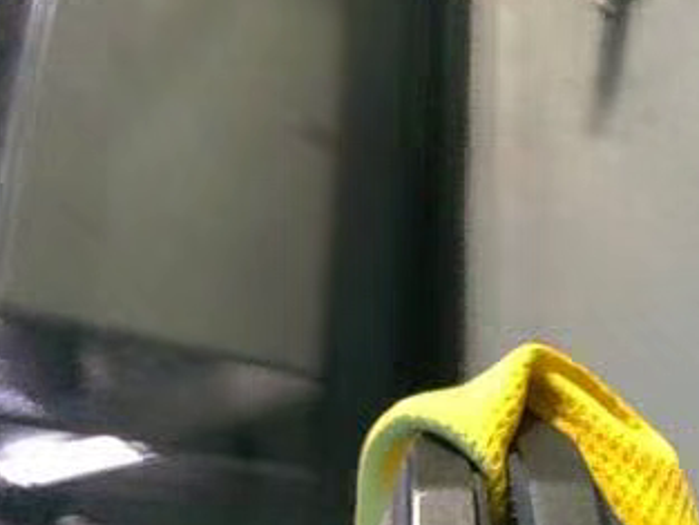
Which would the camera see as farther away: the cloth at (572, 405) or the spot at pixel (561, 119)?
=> For the cloth at (572, 405) versus the spot at pixel (561, 119), the deeper object is the spot at pixel (561, 119).
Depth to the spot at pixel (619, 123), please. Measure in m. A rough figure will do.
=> In this image, the depth of the spot at pixel (619, 123) is roughly 0.76 m.
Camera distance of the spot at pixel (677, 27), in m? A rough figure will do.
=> The camera sees the spot at pixel (677, 27) at a depth of 0.73 m.
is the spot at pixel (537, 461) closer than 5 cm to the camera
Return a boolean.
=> False
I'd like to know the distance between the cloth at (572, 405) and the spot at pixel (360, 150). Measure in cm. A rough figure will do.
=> Straight-line distance, the cloth at (572, 405) to the spot at pixel (360, 150): 84 cm.
